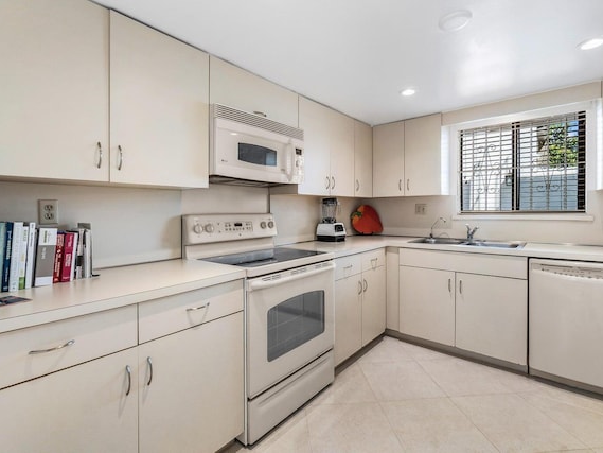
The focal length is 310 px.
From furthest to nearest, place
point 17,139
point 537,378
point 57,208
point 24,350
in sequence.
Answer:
point 537,378
point 57,208
point 17,139
point 24,350

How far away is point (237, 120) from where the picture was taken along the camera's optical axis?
6.14 ft

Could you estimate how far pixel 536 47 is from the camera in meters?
1.76

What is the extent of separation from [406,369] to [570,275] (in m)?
1.29

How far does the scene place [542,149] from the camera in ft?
8.71

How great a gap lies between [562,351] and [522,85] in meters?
1.92

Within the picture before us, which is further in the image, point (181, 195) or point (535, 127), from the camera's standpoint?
point (535, 127)

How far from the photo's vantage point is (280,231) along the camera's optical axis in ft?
8.78

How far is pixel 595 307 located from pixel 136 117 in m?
2.87

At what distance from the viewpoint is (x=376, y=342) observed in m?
2.86

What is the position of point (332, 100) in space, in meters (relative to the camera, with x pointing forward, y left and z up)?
(2.60, -0.26, 1.06)

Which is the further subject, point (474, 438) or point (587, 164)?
point (587, 164)

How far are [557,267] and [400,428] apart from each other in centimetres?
149

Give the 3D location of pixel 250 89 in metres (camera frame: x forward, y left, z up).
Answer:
(2.04, 0.33, 0.90)

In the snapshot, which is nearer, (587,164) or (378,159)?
(587,164)

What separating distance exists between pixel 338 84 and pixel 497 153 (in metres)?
1.71

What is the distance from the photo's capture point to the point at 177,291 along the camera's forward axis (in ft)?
4.20

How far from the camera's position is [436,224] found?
10.6 feet

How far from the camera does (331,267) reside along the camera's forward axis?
209 cm

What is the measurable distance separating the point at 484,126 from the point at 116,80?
118 inches

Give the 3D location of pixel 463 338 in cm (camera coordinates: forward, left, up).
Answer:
(249, -131, -91)

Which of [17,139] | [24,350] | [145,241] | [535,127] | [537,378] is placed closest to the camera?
[24,350]

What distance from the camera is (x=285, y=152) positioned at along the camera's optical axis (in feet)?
7.17
